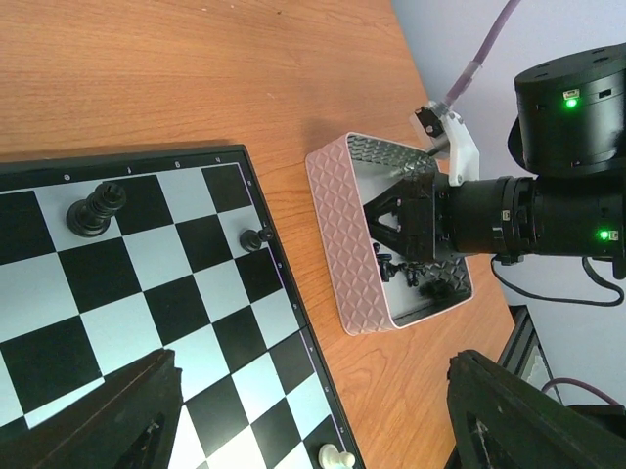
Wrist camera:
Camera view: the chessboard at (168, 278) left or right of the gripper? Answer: left
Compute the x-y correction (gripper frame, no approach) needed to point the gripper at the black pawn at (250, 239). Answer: 0.043 meters to the left, 0.038 meters down
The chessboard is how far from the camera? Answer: approximately 0.214 meters
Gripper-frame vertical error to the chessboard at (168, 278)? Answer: 0.040 meters down
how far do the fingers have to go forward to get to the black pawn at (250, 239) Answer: approximately 0.159 meters
